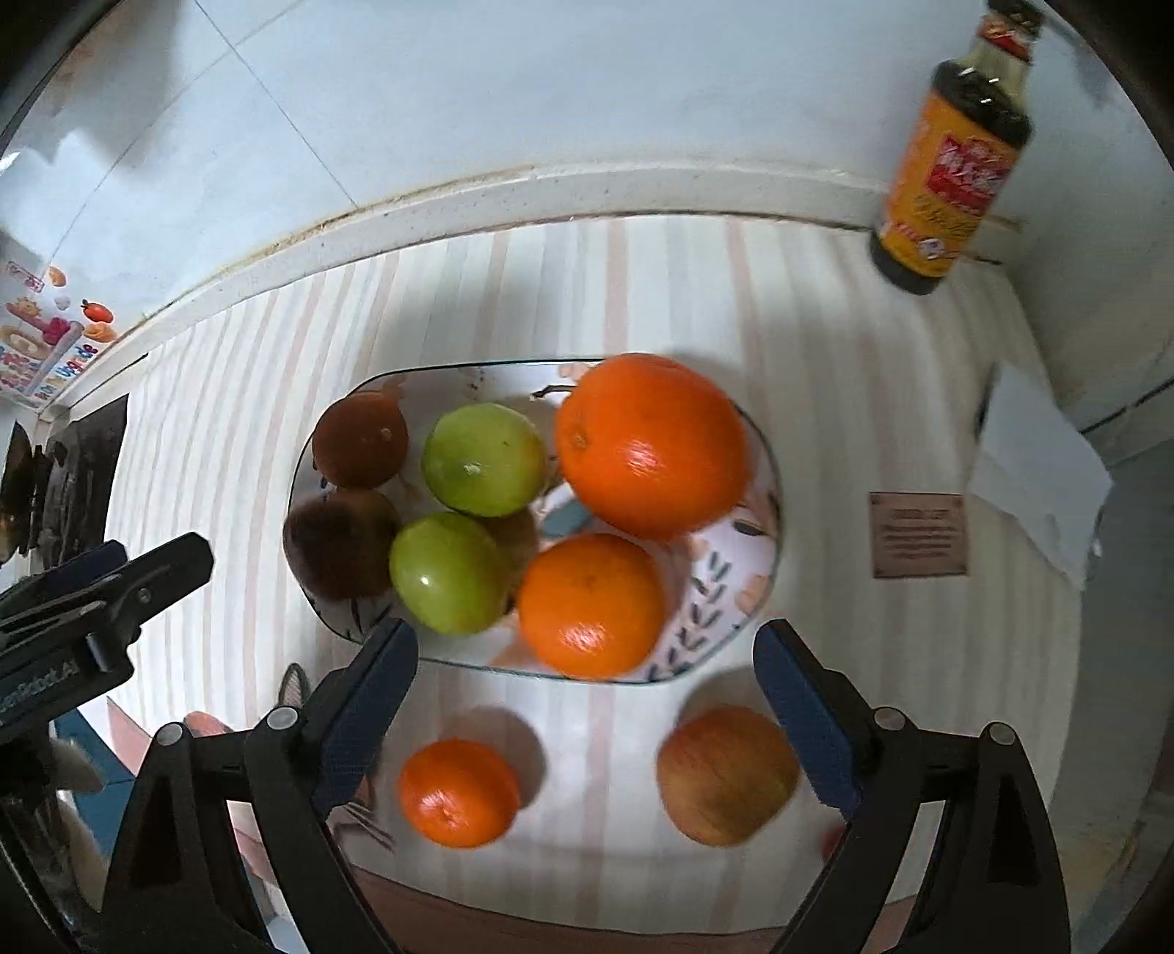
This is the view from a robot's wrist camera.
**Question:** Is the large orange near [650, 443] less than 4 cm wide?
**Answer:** no

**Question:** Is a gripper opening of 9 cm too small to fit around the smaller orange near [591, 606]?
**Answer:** no

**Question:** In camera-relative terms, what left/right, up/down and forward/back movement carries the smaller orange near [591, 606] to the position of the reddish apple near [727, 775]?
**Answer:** 5.4 cm right, 7.0 cm down, 1.9 cm back

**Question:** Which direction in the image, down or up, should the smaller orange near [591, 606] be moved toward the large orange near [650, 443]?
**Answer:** up

